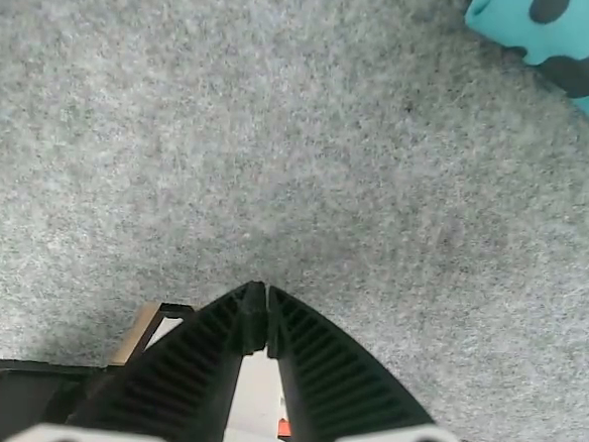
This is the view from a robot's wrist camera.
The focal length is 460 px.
Tell me the distance from the camera to the spot at pixel (323, 311). In metres, please. Number only.
Answer:
0.227
The spot at pixel (34, 146) or the spot at pixel (403, 62), farther from camera?
Answer:
spot at pixel (34, 146)
Let me know the depth of the spot at pixel (262, 36). In metres, please. Number only.
Answer:
0.161
The spot at pixel (34, 146) from the spot at pixel (414, 133), distance, in metres? Number only.
Answer:
0.154
